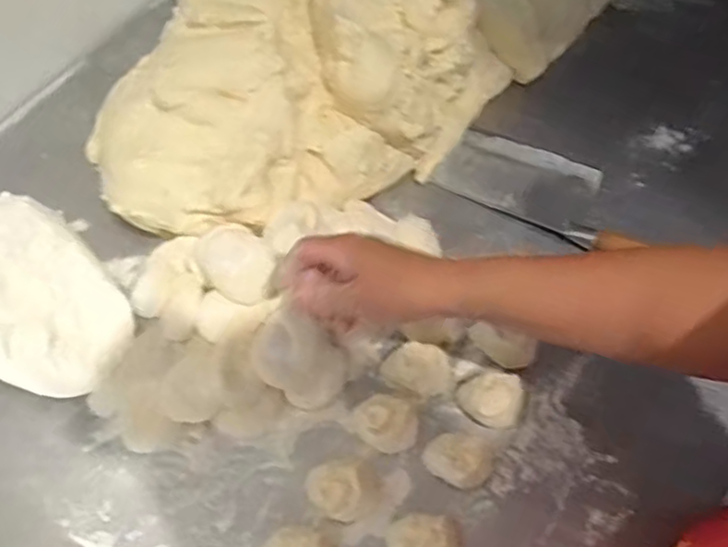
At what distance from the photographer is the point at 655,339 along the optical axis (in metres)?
0.399

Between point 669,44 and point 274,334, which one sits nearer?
point 274,334

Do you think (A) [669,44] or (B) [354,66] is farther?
(A) [669,44]

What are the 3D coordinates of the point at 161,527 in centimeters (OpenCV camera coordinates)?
(-16.3, 20.5, 51.6)

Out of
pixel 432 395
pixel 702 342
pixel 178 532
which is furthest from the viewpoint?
pixel 432 395

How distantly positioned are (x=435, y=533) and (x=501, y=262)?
0.222 m

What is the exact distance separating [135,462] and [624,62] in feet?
2.385

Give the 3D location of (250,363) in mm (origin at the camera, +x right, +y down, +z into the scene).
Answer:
(-92, 73, 521)

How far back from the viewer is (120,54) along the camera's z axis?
0.744 m

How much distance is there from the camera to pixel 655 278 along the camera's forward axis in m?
0.393

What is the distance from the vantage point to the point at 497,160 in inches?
26.87

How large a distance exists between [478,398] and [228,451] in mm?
218

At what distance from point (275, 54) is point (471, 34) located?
213 mm

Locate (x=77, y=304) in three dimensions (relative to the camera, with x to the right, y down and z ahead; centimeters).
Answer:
(-25.4, 2.7, 56.5)

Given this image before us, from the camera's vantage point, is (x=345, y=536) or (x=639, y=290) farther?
(x=345, y=536)

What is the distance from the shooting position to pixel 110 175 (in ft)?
1.974

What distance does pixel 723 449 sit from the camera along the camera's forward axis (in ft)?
1.871

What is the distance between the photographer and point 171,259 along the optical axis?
58.5 centimetres

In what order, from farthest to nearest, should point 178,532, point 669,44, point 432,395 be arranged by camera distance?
point 669,44
point 432,395
point 178,532

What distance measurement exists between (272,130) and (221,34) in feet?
0.362

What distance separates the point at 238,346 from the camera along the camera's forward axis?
0.536 metres

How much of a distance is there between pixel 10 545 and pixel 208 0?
0.514 metres

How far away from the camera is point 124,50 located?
745 millimetres
